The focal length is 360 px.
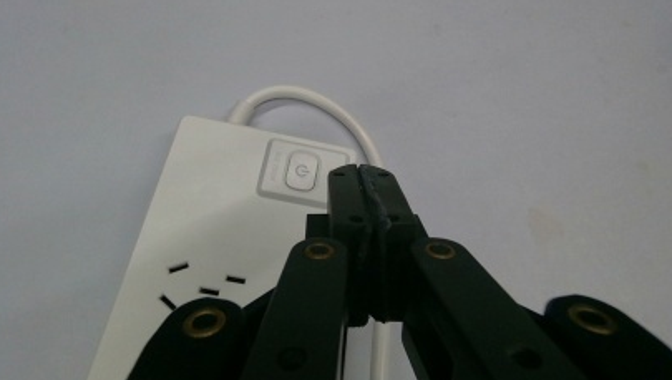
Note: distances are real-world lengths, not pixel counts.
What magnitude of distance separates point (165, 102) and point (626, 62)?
1.039ft

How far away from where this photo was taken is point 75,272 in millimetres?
159

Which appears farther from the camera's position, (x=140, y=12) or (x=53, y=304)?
(x=140, y=12)

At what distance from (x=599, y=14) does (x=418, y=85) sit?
17.7 cm

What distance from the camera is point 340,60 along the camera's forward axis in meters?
0.222

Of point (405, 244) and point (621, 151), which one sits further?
point (621, 151)

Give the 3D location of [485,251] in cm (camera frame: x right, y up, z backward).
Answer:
(7.9, -3.3, -19.1)

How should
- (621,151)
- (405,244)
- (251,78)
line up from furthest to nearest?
(621,151)
(251,78)
(405,244)

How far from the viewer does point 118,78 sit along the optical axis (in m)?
0.196

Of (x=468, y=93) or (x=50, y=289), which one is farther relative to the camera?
(x=468, y=93)

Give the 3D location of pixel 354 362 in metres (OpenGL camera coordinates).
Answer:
(0.008, -0.078, -0.161)

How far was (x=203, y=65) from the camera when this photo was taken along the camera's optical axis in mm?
207

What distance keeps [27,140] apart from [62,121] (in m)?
0.018

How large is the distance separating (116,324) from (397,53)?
209mm

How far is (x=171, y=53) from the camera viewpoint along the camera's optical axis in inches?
8.13

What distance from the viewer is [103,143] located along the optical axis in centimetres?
18.2

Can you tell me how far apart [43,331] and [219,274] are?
8.1 cm

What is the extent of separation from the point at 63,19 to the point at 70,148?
3.32 inches

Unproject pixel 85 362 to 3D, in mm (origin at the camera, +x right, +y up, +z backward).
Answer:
(-105, -72, -147)

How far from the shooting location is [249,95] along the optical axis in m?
0.195

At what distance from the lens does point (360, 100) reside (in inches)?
8.42

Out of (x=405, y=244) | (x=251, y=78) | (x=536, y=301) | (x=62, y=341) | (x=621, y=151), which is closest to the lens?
(x=405, y=244)

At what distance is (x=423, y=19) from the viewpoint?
0.247m
